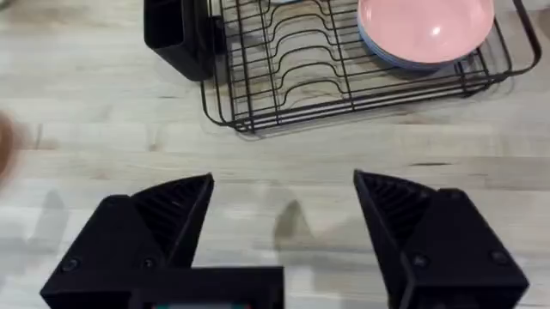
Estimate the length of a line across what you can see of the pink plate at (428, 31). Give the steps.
Actual span ≈ 15.7 cm
Edges: (365, 31), (489, 31)
Span in pixels = 489 - 365 = 124 px
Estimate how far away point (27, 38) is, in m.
0.571
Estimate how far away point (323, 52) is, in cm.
49.4
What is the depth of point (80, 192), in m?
0.484
